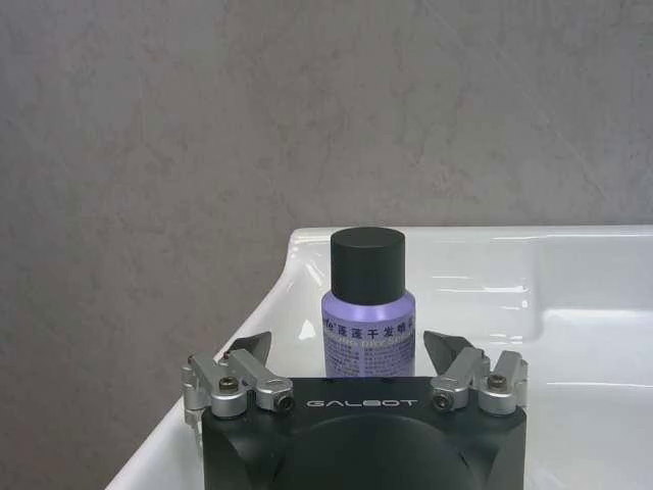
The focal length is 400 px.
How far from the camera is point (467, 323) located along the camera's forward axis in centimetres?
32.7

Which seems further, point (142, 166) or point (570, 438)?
point (142, 166)

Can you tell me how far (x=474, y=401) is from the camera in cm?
12.9

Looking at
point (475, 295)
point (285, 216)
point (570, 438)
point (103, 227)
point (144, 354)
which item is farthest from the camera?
point (144, 354)

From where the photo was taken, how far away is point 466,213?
36.5 centimetres

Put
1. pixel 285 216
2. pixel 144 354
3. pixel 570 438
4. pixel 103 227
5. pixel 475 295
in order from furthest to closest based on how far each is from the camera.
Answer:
1. pixel 144 354
2. pixel 103 227
3. pixel 285 216
4. pixel 475 295
5. pixel 570 438

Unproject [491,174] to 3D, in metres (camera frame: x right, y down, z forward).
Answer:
(0.143, -0.066, 0.349)

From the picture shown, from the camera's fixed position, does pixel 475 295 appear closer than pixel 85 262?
Yes

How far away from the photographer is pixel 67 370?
1.815 feet

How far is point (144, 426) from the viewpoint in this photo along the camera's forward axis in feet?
1.835

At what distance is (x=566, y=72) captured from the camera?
31.2cm

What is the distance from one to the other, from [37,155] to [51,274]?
148 millimetres

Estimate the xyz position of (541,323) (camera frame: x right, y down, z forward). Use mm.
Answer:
(176, 60, 329)

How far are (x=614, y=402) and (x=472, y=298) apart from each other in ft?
0.386

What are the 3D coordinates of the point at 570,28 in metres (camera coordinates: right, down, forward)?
(0.185, -0.169, 0.302)

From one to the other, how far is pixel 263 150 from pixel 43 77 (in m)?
0.249

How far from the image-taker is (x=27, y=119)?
43.3cm

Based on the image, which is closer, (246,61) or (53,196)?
(246,61)

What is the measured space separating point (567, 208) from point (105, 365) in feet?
1.875

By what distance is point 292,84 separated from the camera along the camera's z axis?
0.359 meters

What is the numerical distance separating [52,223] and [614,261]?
0.581 metres

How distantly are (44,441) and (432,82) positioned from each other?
0.746 metres

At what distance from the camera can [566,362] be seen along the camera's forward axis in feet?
0.958
